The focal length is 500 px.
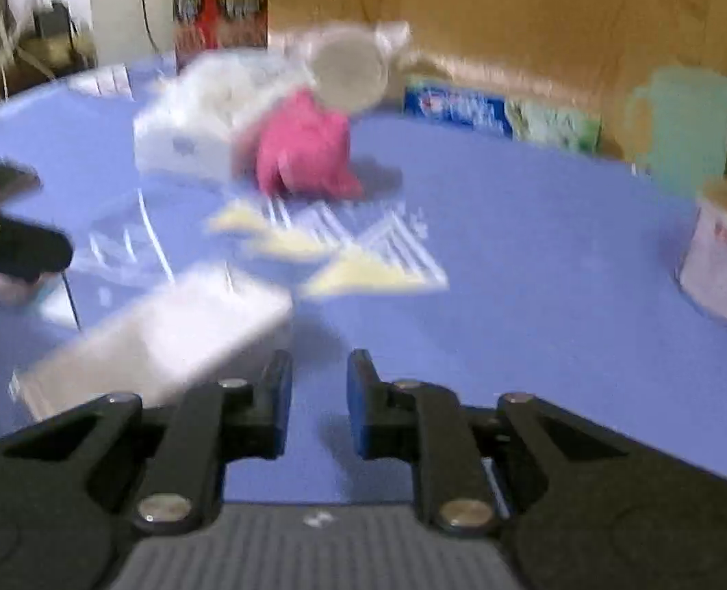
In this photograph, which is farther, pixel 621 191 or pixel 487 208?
pixel 621 191

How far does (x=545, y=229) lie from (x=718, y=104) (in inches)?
8.30

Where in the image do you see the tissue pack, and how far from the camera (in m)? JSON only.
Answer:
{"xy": [207, 124], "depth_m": 0.301}

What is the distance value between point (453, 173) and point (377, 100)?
0.155 m

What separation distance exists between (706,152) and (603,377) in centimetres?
28.3

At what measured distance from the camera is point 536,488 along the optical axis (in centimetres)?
6.8

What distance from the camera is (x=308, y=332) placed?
0.215 m

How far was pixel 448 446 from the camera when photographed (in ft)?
0.250

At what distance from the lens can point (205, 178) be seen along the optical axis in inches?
12.64

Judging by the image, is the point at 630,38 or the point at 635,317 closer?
the point at 635,317

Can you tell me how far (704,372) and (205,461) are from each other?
0.731ft

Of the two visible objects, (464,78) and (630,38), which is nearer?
(630,38)

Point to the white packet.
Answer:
(172,336)

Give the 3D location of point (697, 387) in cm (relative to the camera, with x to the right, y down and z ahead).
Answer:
(15.0, 4.5, 19.0)

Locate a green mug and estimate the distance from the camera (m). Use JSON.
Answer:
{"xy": [678, 124], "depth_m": 0.350}

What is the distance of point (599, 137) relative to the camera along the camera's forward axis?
42.2cm

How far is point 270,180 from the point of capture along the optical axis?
11.83 inches

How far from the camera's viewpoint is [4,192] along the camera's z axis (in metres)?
0.304

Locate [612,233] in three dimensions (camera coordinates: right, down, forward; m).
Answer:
(0.161, -0.036, 0.299)

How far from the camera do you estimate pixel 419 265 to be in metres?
0.261
